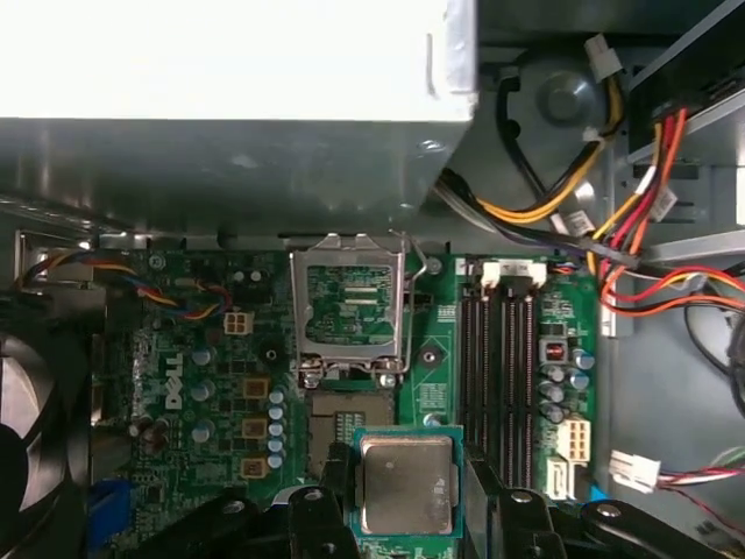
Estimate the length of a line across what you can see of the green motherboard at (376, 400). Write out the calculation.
True size ≈ 22.9 cm
Edges: (114, 400), (594, 400)
Apparent size = 594 - 114 = 480 px
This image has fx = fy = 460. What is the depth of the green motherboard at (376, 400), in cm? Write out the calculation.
Distance = focal length × true size / apparent size = 460 × 22.9 / 480 = 21.9 cm
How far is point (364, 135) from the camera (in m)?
0.087
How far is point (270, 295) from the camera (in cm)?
21.9
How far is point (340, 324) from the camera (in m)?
0.219
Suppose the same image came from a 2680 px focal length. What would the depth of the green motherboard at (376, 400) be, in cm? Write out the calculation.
Distance = focal length × true size / apparent size = 2680 × 22.9 / 480 = 127.9 cm
